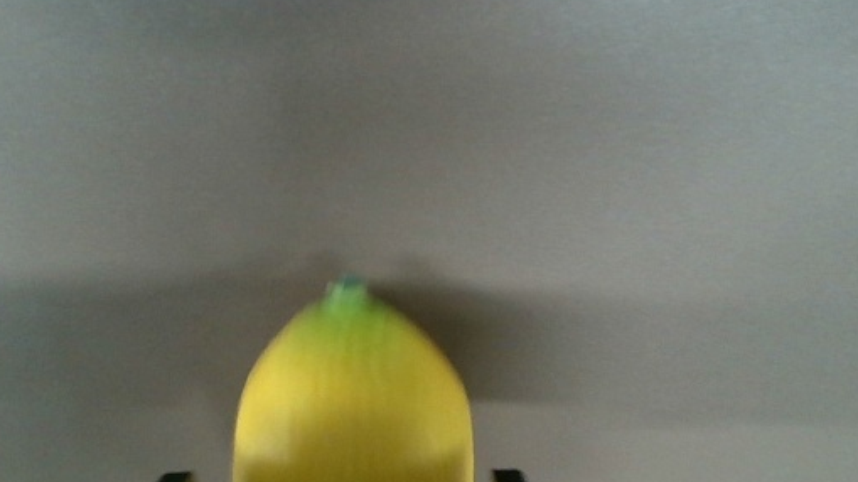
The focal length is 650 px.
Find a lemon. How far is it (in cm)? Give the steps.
Pixel: (354, 423)
Edge pixels: (233, 457), (472, 457)
Span in pixels = 472 - 233 = 239 px
True span ≈ 6.2 cm
Distance from the camera = focal length * true span / span in pixels = 650 * 6.2 / 239 = 16.9 cm
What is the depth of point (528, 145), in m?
0.172
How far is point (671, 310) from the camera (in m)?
0.189
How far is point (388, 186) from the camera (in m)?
0.181
